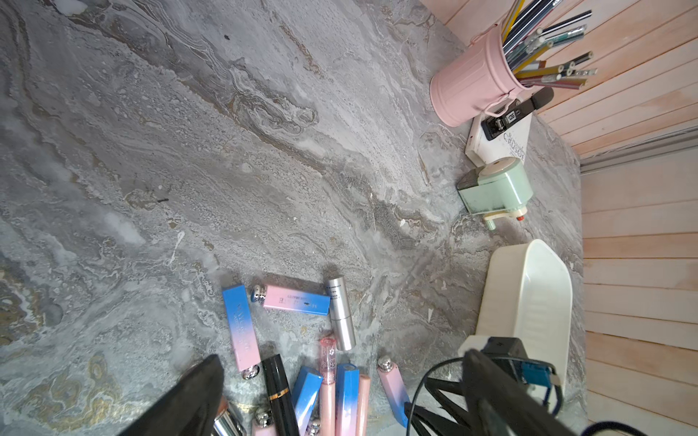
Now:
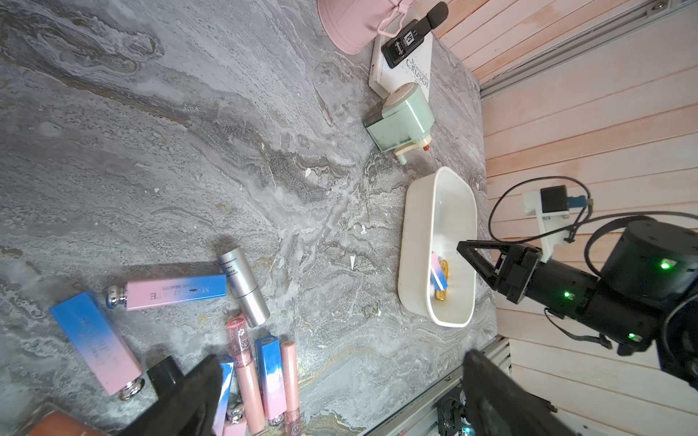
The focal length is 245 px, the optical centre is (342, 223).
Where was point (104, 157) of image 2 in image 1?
[270, 189]
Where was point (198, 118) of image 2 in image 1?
[331, 169]
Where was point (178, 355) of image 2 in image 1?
[282, 356]
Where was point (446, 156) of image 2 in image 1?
[537, 227]
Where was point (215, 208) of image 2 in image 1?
[329, 240]
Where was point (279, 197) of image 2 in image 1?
[377, 240]
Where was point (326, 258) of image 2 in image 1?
[406, 305]
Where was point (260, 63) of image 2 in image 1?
[379, 131]
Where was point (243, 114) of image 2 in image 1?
[361, 169]
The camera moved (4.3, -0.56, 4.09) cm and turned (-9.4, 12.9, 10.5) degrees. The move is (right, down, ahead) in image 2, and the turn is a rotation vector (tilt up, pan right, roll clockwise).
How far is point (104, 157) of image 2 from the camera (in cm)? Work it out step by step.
Same point in image 1: (270, 189)
Lens distortion: small
Without the rotation = (270, 189) rotated by (9.4, -12.9, -10.5) degrees = (191, 162)
Disparity in x = 191 - 104 = 87 px
Pixels from centre = 191 - 342 = -151 px
Depth = (focal length * move right - pixels from centre * move ahead) / disparity = (245 * 4.3 - (-151) * 4.09) / 87 = (1053.5 - (-617.59)) / 87 = 1671.09 / 87 = 19.2 cm
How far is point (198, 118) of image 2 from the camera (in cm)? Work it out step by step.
Same point in image 1: (331, 169)
Lens distortion: small
Without the rotation = (331, 169) rotated by (9.4, -12.9, -10.5) degrees = (258, 130)
Disparity in x = 258 - 198 = 60 px
Pixels from centre = 258 - 342 = -84 px
Depth = (focal length * move right - pixels from centre * move ahead) / disparity = (245 * 4.3 - (-84) * 4.09) / 60 = (1053.5 - (-343.56)) / 60 = 1397.06 / 60 = 23.3 cm
